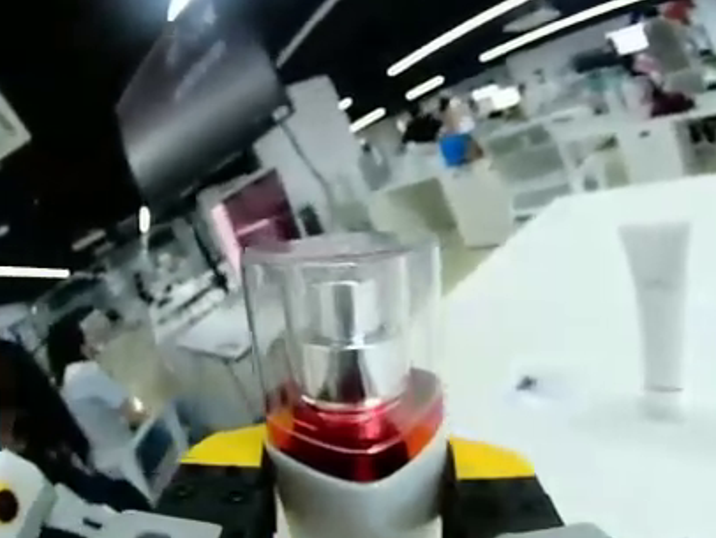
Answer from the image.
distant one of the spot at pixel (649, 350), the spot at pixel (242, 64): The spot at pixel (242, 64).
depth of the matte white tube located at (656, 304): 0.222 metres.
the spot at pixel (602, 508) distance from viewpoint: 0.203 metres.
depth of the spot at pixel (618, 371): 0.330 metres.
